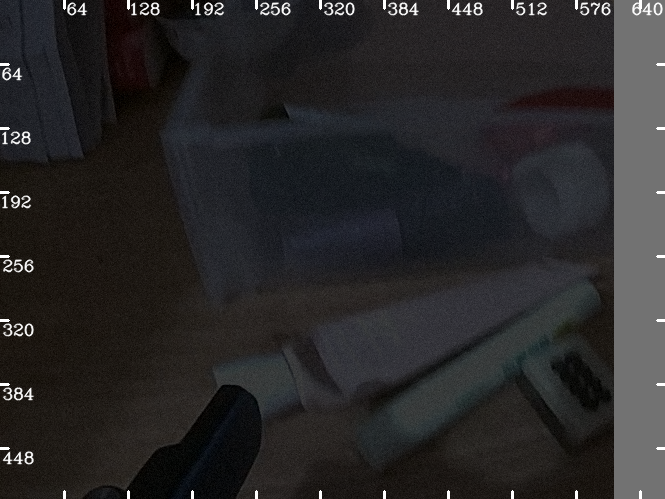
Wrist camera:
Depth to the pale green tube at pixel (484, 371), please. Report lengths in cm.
15.9 cm
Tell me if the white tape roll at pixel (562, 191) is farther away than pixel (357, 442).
yep
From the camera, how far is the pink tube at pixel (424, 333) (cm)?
17.5 cm
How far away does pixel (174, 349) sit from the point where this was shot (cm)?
19.6 cm
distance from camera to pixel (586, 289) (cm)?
17.7 cm
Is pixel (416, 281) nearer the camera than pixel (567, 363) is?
nope
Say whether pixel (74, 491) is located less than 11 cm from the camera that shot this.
nope
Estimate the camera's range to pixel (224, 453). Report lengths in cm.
9.6 cm
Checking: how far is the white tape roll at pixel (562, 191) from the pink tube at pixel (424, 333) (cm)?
7.5 cm
